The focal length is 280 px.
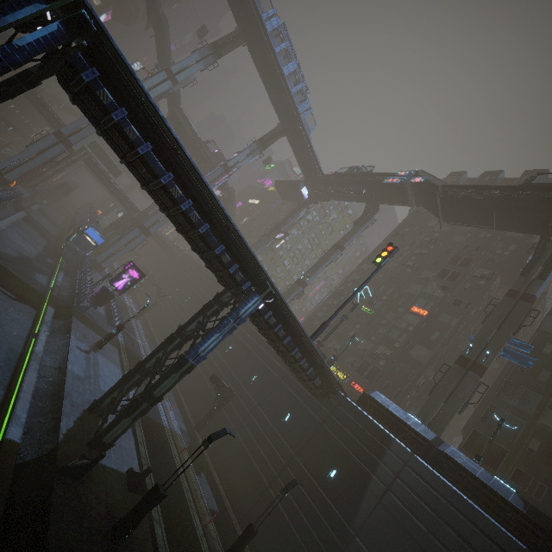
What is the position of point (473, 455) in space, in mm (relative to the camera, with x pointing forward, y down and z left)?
(24031, 15658, -17235)

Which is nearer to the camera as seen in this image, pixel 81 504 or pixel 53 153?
pixel 81 504

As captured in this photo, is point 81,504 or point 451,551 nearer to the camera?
point 81,504

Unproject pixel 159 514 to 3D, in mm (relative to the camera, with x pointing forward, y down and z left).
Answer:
(13945, 12050, 5861)

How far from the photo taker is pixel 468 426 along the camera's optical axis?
29141 mm

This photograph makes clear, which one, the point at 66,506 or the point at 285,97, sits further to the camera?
the point at 285,97

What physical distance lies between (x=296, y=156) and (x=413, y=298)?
35.4 m

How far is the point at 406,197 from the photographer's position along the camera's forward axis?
138 ft

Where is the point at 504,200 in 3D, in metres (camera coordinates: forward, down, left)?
(29.06, -7.95, -24.02)

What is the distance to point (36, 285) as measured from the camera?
25.1 metres

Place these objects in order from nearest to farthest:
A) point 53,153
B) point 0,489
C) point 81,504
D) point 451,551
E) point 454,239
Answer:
point 0,489, point 81,504, point 451,551, point 53,153, point 454,239

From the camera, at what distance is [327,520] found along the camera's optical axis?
17641 mm

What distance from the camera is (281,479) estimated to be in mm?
20688

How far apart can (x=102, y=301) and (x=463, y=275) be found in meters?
45.3

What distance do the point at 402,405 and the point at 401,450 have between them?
46.2ft

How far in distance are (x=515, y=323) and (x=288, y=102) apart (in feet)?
147

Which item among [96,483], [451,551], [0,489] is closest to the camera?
[0,489]

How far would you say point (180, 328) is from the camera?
55.7ft

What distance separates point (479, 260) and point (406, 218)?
15746 millimetres

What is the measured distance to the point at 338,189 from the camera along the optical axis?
51.5 m

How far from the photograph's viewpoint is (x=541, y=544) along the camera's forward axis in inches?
535

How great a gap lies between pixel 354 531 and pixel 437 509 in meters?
5.14

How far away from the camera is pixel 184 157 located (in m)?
12.1
